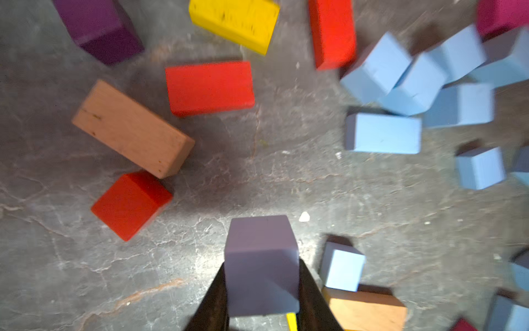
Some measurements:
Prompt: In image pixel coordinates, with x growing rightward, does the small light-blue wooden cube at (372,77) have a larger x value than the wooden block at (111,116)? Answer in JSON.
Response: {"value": "yes"}

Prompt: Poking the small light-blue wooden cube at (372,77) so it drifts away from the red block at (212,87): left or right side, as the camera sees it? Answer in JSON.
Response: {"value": "left"}

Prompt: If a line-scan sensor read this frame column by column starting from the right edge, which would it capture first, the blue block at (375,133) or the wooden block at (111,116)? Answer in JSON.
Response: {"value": "the blue block"}

